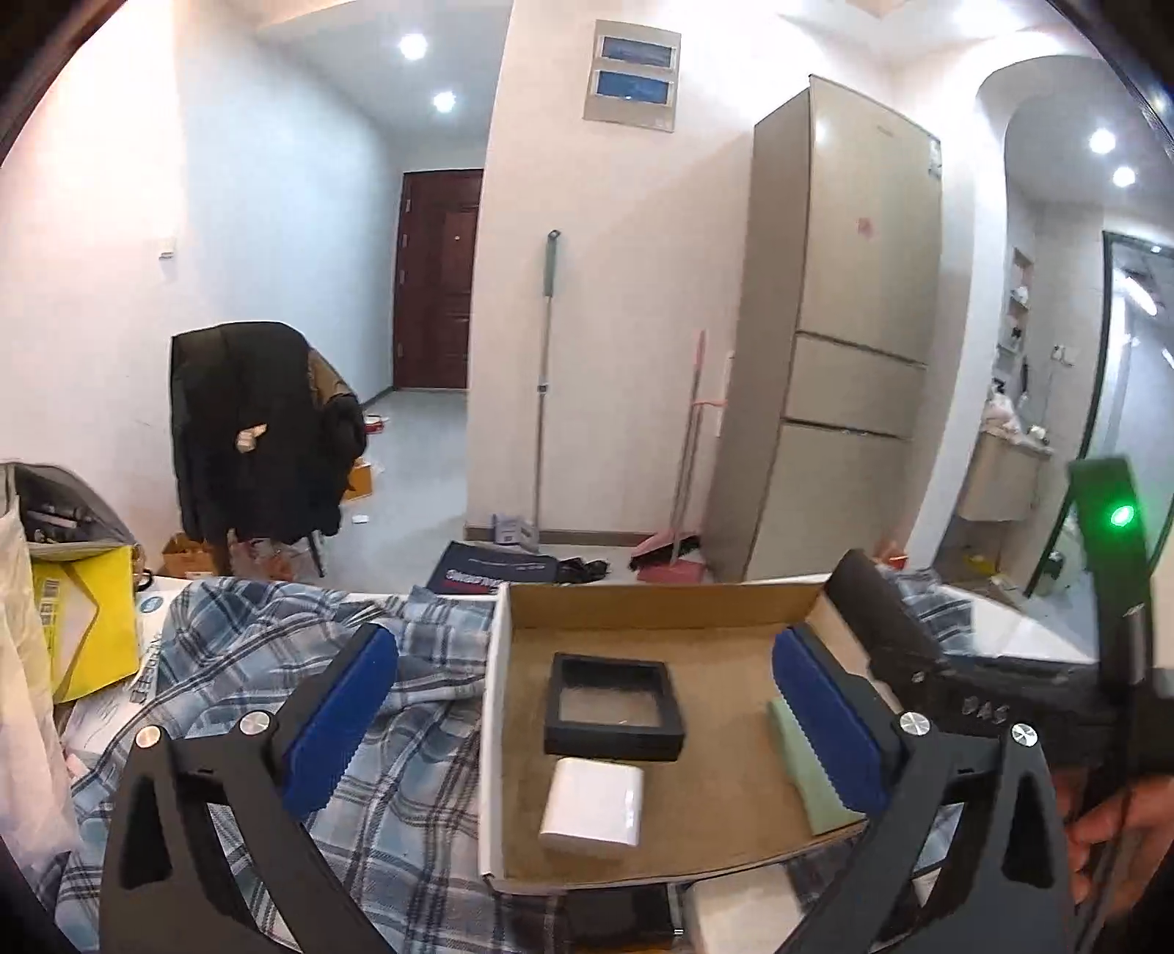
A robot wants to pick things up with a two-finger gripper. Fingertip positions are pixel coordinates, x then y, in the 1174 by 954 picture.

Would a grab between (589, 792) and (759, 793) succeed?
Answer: No

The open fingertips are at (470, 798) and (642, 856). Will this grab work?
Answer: No

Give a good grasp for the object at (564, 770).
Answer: [[522, 745], [693, 753]]

